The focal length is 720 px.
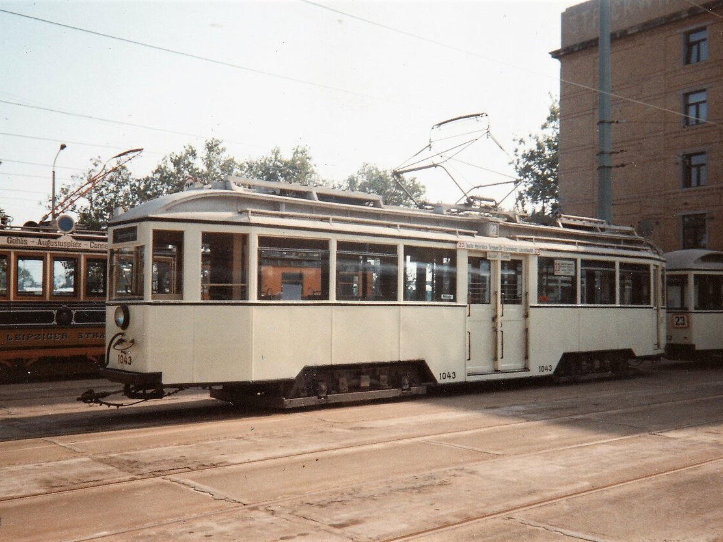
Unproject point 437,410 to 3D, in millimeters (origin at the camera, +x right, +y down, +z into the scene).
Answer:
(1169, 2149, 11071)

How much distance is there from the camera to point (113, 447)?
8.01 metres

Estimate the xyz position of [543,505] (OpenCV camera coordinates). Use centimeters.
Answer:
(146, 188, 579)

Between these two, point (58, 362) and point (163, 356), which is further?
point (58, 362)

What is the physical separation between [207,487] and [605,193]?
18092mm

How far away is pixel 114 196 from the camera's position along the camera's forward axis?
51.9 metres

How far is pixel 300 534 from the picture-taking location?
4.98 metres

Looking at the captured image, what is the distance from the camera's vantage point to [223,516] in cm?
539

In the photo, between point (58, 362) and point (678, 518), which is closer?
point (678, 518)

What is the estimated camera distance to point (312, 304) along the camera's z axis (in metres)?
10.9

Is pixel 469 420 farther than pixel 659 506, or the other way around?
pixel 469 420

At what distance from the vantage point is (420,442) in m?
8.46

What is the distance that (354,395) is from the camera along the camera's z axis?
11.4m

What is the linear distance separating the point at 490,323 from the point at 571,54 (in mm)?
27858

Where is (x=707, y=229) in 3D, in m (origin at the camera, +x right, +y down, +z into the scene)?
(14.80, -1.78, 30.96)

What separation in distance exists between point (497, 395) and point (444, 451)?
552cm

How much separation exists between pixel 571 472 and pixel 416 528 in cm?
241

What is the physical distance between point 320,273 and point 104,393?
352 cm

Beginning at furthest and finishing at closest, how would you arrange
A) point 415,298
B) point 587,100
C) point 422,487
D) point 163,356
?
point 587,100 → point 415,298 → point 163,356 → point 422,487

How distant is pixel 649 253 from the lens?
57.5ft

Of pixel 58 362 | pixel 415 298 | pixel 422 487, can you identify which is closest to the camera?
pixel 422 487

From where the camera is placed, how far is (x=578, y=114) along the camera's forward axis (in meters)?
36.7

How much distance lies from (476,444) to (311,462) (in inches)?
83.0
